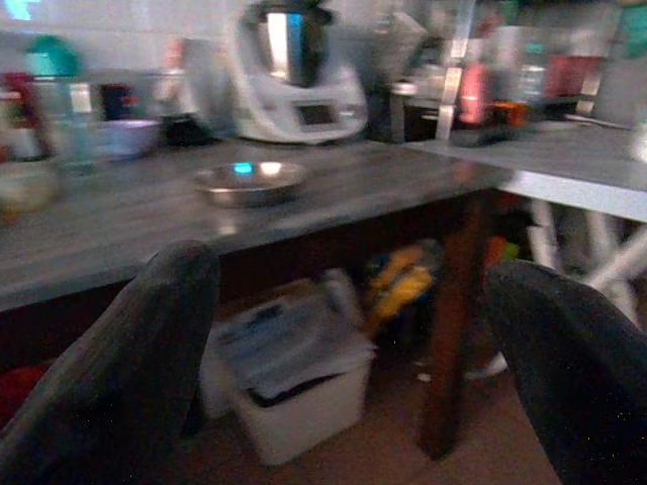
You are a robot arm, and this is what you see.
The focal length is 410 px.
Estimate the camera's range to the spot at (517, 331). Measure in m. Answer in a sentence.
It's about 0.087 m away.
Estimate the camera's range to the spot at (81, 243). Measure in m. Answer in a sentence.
It's about 0.433 m away.
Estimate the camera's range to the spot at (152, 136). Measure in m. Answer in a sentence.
It's about 0.818 m away.
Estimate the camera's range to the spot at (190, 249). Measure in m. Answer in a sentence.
It's about 0.092 m away.
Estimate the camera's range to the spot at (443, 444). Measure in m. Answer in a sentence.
It's about 0.927 m away.
